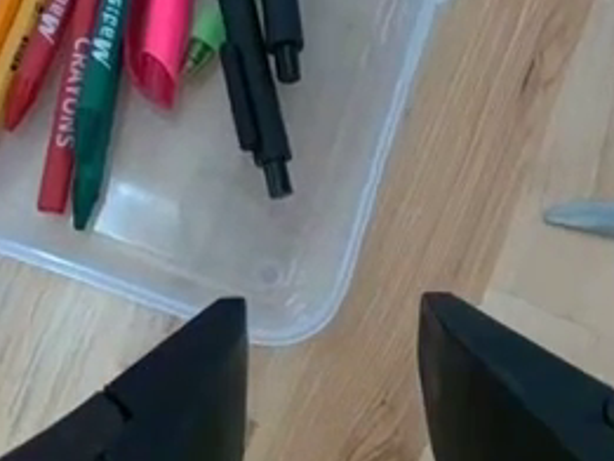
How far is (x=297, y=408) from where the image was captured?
0.21m

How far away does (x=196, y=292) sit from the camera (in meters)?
0.21

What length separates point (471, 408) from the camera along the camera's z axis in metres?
0.09

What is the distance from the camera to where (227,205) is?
21.4 cm

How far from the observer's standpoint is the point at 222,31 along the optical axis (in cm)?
21.2

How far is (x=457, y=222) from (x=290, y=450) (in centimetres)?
7.8

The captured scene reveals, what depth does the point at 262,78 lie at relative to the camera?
0.20 m

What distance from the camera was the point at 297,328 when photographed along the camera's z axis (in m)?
0.18

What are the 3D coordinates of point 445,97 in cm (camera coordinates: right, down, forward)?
(4.0, -3.9, 22.4)

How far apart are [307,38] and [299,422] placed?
0.11 meters

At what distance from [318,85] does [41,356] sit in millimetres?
110

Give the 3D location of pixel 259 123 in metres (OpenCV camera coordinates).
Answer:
(-0.013, -0.028, 0.200)

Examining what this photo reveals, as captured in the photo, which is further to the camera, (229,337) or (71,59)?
(71,59)

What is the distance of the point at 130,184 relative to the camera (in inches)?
8.44

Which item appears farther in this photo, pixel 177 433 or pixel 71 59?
pixel 71 59

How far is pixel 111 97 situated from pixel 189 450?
160 millimetres

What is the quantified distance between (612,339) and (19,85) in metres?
0.18

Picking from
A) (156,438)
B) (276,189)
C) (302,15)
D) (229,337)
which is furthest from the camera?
(302,15)

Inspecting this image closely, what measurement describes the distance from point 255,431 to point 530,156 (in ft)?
0.36

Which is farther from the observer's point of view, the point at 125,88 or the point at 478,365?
the point at 125,88

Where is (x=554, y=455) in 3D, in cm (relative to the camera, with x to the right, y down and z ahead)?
(2.1, 1.9, 6.7)

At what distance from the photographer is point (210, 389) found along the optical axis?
0.250ft

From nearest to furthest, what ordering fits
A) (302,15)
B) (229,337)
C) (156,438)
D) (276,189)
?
(156,438) < (229,337) < (276,189) < (302,15)
